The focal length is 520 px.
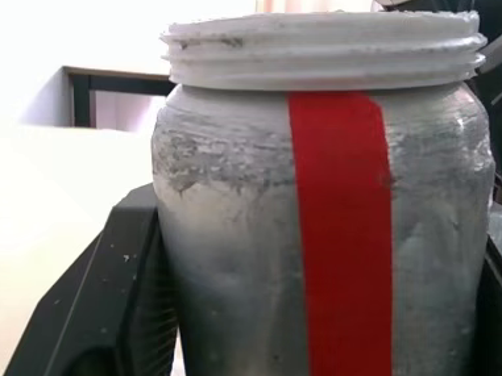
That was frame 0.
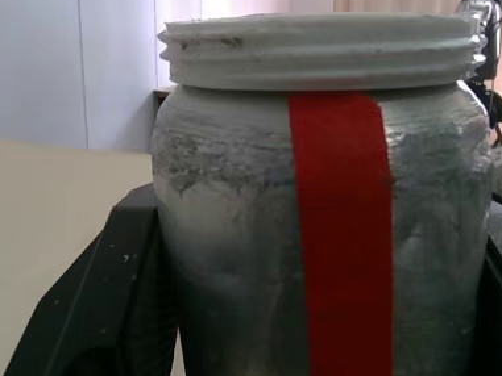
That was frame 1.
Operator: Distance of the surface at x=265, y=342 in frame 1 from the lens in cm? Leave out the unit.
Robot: 6.5
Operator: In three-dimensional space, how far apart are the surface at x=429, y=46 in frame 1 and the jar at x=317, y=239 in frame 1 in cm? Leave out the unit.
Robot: 2.7
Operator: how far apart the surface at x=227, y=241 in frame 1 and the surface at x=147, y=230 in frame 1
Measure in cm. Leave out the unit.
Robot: 1.6
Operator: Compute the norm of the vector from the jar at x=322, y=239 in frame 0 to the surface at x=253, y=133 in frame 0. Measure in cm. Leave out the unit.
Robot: 1.4
